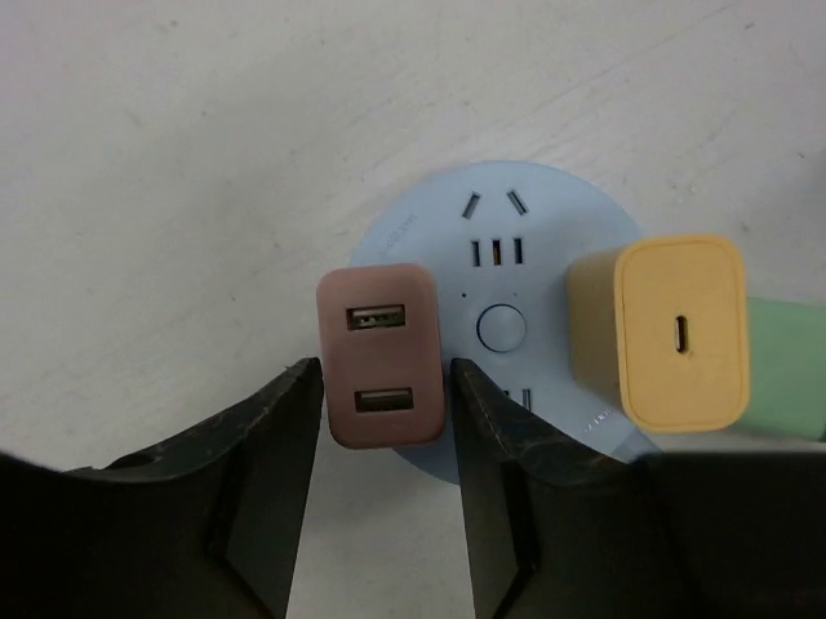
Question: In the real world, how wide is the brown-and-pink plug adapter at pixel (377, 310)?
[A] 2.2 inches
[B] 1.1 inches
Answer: B

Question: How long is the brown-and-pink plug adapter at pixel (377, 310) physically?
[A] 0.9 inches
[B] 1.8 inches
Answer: B

